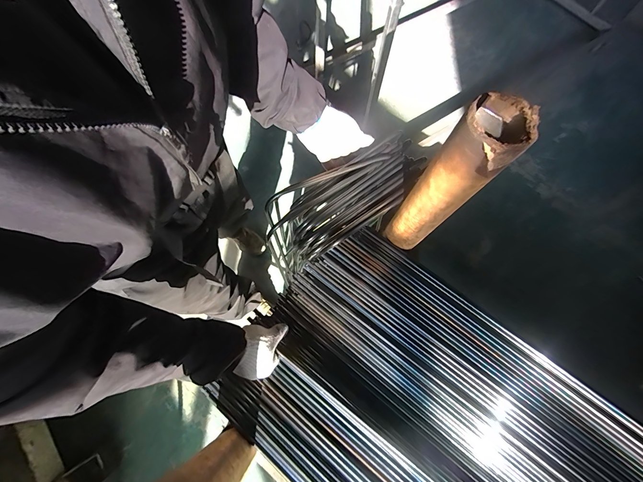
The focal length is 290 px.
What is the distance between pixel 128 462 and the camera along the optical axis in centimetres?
109.2

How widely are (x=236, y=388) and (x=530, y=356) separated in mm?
643

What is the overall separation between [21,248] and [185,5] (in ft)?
0.649

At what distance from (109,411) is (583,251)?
2.293 metres

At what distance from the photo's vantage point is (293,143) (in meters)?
1.621

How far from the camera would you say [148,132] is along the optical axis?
0.643ft

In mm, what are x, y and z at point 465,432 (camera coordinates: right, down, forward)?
(297, 394, 587)

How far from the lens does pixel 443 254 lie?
57.96 inches

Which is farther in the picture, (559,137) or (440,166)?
(559,137)

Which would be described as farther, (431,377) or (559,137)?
(559,137)

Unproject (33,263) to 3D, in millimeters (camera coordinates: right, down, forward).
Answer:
(-174, 14, 173)

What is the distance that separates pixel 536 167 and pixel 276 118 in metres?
1.733

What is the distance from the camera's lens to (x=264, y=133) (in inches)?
61.98

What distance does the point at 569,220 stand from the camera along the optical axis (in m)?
1.504

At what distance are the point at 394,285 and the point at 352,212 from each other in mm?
215

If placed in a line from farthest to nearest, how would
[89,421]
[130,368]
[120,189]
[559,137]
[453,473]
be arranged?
[559,137]
[89,421]
[453,473]
[130,368]
[120,189]

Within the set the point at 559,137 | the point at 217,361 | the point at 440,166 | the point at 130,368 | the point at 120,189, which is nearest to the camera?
the point at 120,189

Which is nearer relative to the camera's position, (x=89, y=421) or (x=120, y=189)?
(x=120, y=189)

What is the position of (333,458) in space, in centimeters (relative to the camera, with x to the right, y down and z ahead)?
(2.4, 43.4, 57.0)

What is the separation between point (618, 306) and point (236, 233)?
1768 millimetres

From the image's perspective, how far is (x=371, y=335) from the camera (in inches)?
25.30

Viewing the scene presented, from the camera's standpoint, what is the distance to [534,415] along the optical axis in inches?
23.63

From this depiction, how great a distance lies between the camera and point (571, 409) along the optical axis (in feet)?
1.984
